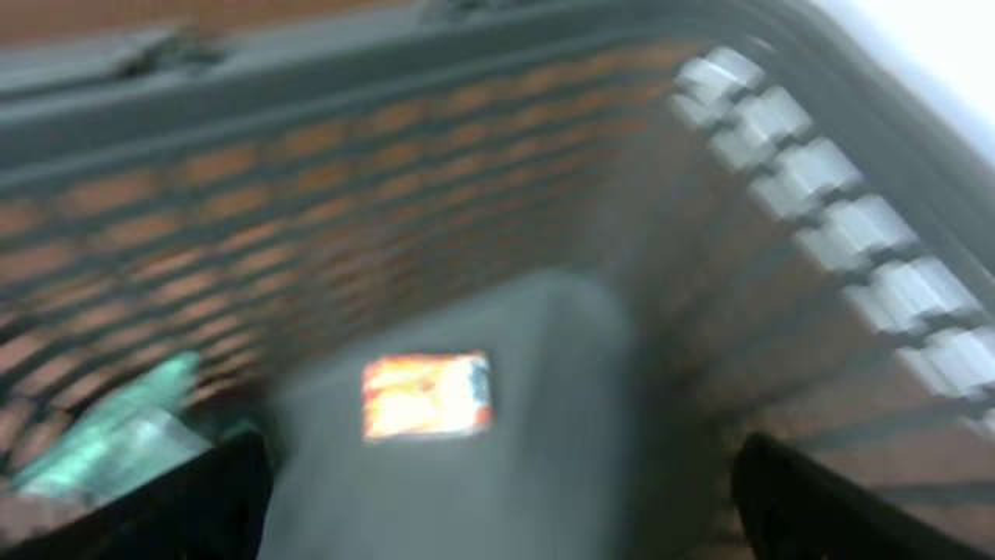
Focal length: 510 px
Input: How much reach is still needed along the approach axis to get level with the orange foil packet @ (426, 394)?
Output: 20.2 cm
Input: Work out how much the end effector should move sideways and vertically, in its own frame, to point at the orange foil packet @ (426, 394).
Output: 5.0 cm to the left, then 14.7 cm down
